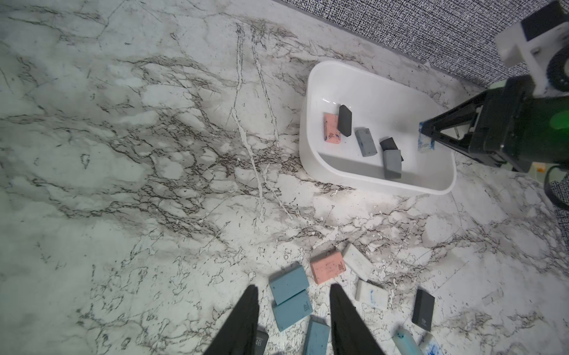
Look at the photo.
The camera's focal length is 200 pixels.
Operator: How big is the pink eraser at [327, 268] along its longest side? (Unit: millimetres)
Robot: At full length, the pink eraser at [327, 268] measures close to 44 millimetres.
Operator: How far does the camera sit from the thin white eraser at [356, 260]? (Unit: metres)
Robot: The depth of the thin white eraser at [356, 260] is 0.266 metres.
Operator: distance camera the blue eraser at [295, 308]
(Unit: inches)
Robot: From the lens, the blue eraser at [295, 308] is about 9.0 inches away.
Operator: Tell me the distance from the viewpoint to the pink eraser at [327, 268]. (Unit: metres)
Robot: The pink eraser at [327, 268] lies at roughly 0.250 metres from the camera.
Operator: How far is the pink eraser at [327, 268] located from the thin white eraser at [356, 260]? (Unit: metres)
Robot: Going straight from the pink eraser at [327, 268] to the thin white eraser at [356, 260] covers 0.045 metres.
